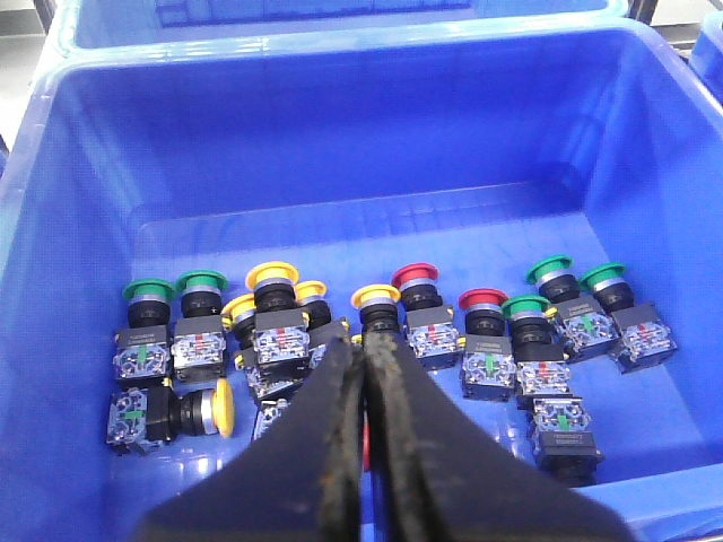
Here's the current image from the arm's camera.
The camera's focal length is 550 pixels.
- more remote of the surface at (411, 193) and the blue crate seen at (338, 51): The surface at (411, 193)
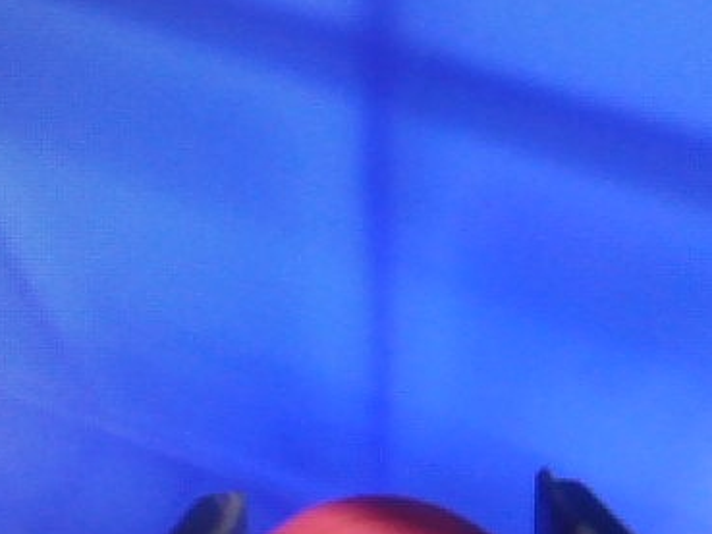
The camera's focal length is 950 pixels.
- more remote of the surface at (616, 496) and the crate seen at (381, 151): The surface at (616, 496)
